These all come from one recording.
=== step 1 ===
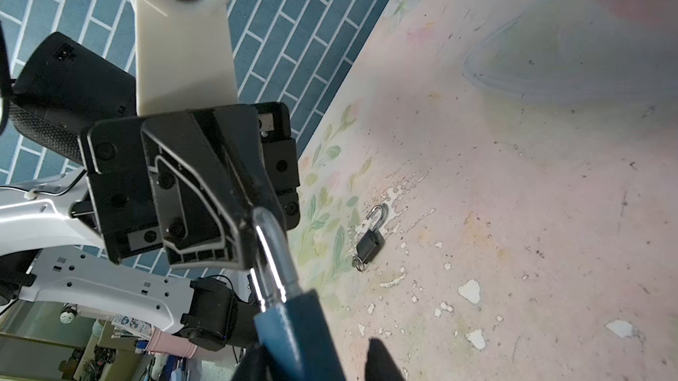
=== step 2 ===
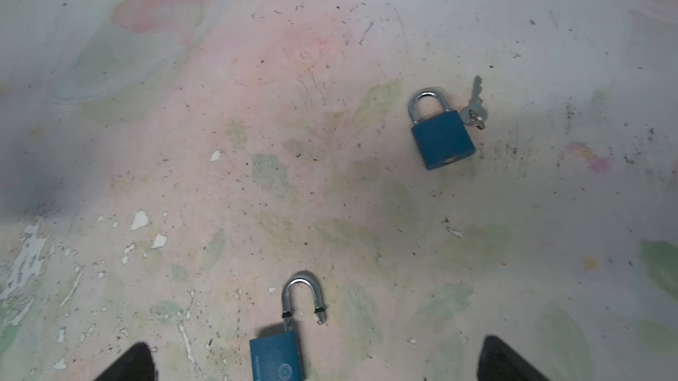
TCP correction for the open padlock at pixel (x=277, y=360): 2.3 centimetres to the left; 14.0 centimetres down.
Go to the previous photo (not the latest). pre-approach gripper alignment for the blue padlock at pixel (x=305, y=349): 0.0 centimetres to the left; 1.9 centimetres up.
